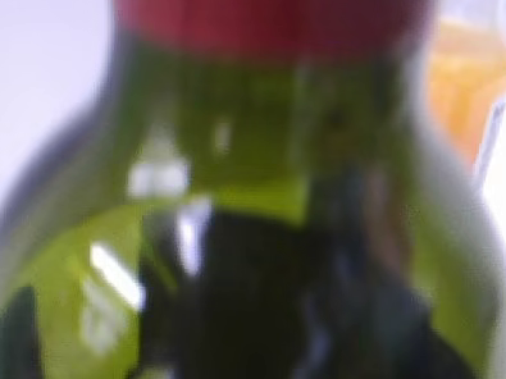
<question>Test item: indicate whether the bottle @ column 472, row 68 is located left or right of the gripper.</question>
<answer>right</answer>
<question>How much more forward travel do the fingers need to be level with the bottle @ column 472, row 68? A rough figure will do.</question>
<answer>97 millimeters</answer>
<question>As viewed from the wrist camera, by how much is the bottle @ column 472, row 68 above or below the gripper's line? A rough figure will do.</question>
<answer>up by 31 millimeters</answer>
